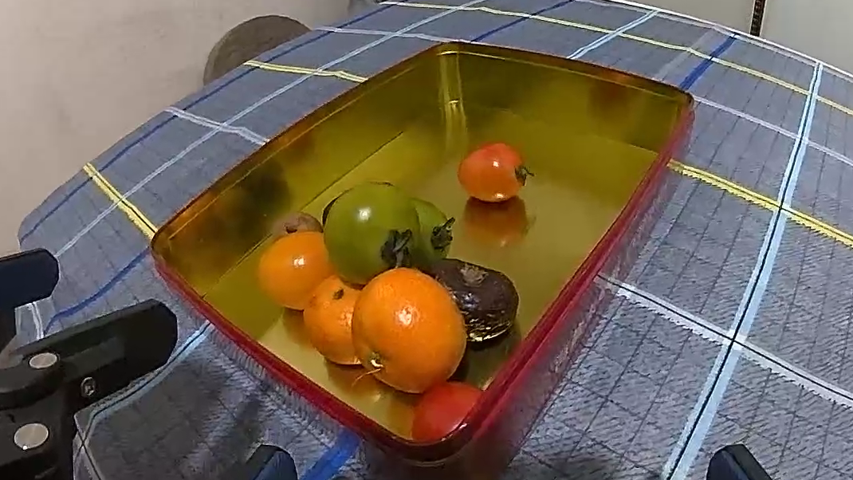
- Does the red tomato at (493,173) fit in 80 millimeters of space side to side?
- yes
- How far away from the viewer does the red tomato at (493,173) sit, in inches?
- ~9.4 inches
